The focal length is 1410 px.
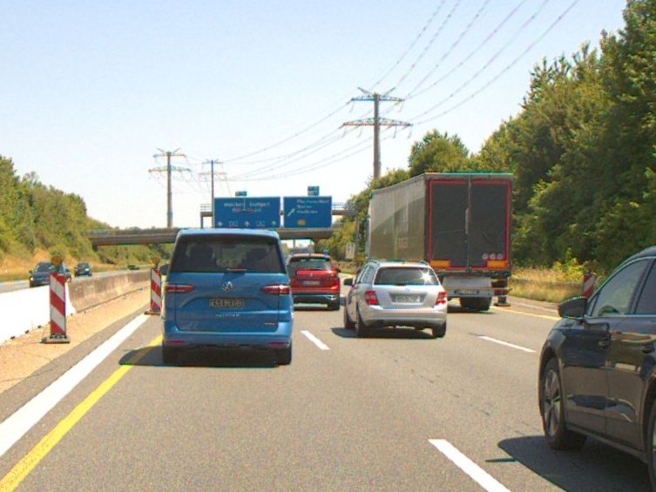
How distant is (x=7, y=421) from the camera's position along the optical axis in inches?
502

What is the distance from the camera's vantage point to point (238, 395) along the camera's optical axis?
610 inches

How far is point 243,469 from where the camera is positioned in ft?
33.3

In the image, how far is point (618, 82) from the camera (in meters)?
69.3

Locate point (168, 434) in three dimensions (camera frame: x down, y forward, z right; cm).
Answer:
(156, 1210, -138)

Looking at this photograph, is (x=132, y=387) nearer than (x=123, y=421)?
No

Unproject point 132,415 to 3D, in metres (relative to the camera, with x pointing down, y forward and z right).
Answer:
(1.55, 13.41, -1.87)

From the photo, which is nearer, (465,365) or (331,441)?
(331,441)

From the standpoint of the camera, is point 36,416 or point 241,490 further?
point 36,416

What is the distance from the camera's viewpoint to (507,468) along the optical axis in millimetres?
10357

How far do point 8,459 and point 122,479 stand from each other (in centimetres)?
132

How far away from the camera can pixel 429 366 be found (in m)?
20.2

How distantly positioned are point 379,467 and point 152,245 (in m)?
27.1

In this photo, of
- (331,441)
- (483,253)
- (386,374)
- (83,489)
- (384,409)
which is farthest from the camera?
(483,253)

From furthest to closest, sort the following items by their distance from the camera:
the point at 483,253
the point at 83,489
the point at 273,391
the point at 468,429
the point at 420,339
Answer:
the point at 483,253, the point at 420,339, the point at 273,391, the point at 468,429, the point at 83,489

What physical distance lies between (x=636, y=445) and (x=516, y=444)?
2119 mm

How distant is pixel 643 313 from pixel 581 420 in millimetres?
1533

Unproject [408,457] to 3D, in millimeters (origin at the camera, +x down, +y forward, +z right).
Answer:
(1552, 10850, 611)

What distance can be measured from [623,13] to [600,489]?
6297cm

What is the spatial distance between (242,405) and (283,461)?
13.6 ft

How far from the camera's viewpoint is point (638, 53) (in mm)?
68077

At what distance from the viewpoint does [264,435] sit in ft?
39.5

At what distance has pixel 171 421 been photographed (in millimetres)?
12991
